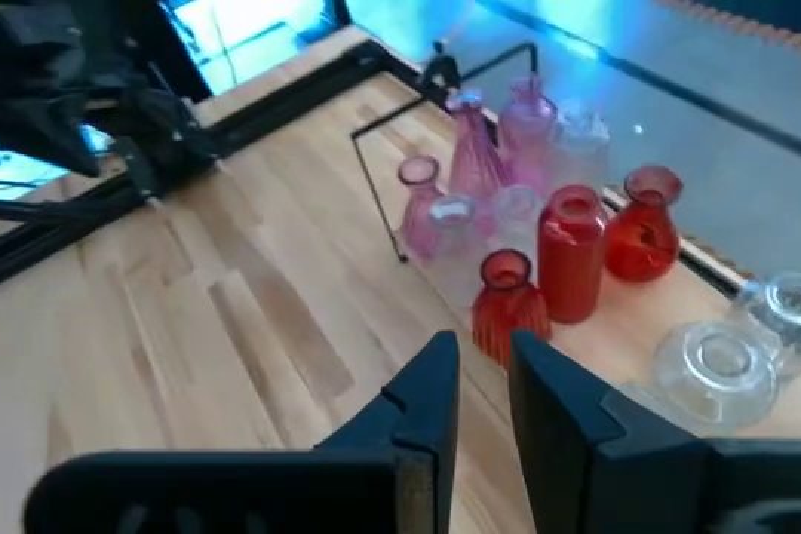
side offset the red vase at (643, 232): Right: 6 in
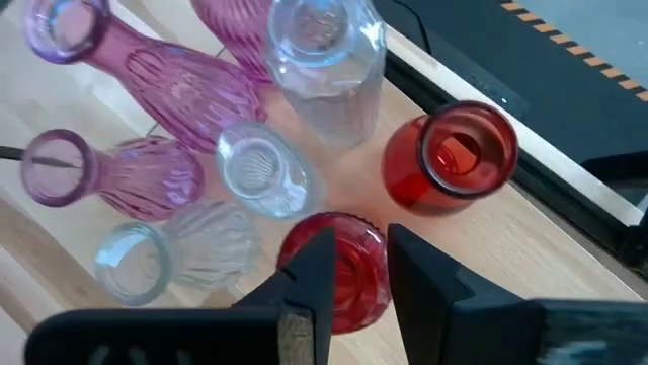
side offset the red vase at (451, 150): Right: 2 in
